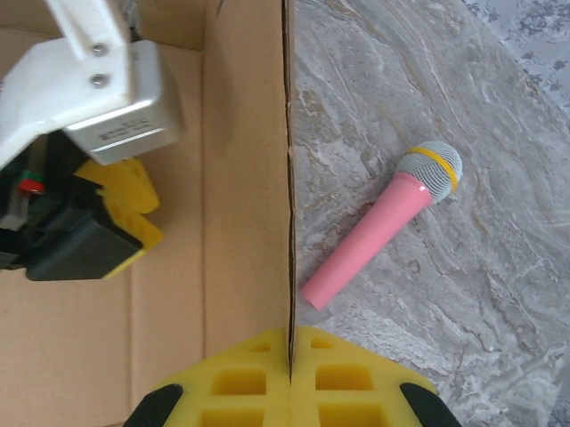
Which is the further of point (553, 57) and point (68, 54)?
point (553, 57)

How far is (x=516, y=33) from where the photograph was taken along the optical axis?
386 millimetres

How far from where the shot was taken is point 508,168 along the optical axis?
371 mm

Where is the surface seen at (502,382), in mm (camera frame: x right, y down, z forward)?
(219, 170, 348)

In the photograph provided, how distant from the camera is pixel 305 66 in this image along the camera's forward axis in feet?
0.987

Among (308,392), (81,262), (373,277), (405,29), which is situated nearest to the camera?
(308,392)

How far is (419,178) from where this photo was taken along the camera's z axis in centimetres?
28.1

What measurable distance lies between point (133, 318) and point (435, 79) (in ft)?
1.143

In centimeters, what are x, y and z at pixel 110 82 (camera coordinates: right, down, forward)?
(-6.3, -4.7, 12.4)

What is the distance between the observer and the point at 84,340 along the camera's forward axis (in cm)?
24.0

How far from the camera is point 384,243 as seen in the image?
282mm

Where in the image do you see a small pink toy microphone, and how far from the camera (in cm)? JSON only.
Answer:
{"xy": [378, 227], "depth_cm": 27.8}

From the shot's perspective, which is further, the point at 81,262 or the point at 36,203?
the point at 81,262

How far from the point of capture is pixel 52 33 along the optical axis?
25.8cm

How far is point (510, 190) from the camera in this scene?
37.0cm

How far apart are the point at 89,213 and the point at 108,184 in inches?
1.96

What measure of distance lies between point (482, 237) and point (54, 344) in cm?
38.3

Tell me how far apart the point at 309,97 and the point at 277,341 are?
0.255 m
